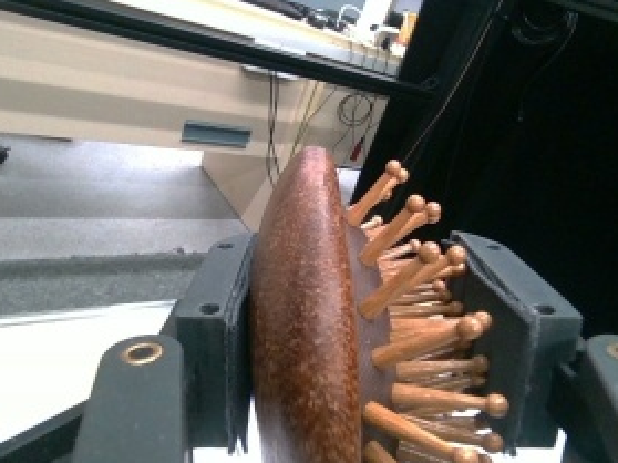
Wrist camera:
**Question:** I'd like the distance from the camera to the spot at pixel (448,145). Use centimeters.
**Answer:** 137.3

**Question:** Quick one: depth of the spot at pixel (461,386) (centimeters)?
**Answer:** 8.9

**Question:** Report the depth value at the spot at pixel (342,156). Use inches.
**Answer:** 66.8

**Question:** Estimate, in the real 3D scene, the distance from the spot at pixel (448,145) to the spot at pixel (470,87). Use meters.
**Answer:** 0.165

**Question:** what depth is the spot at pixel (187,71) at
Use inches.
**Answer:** 49.5

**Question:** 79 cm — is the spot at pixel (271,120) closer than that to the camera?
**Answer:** no

